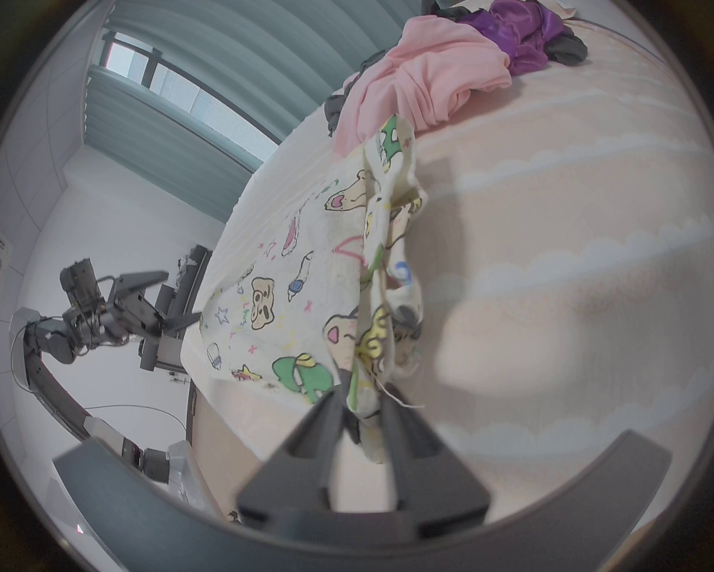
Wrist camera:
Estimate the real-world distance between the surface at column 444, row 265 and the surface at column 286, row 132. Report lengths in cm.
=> It's about 186.9 cm.
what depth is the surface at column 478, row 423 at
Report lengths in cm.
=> Its depth is about 6.7 cm.
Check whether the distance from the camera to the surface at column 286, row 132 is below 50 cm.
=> No
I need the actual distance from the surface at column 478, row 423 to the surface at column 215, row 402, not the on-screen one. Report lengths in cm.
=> Roughly 39.8 cm.
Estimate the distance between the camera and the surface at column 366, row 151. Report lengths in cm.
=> About 11.0 cm.
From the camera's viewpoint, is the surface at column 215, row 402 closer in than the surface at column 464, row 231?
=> No
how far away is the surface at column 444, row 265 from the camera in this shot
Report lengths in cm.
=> The surface at column 444, row 265 sits about 10.7 cm away.
